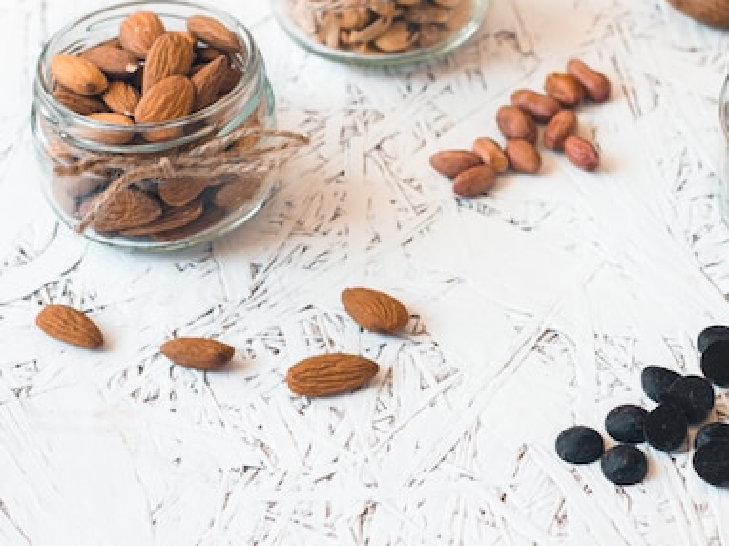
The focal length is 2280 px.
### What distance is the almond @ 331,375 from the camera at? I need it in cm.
58.4 cm

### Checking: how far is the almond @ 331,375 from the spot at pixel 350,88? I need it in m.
0.122 m

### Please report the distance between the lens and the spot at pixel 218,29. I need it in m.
0.626 m

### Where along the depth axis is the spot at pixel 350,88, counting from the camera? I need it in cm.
68.0 cm

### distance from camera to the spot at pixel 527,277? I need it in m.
0.618 m

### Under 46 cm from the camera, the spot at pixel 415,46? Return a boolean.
False

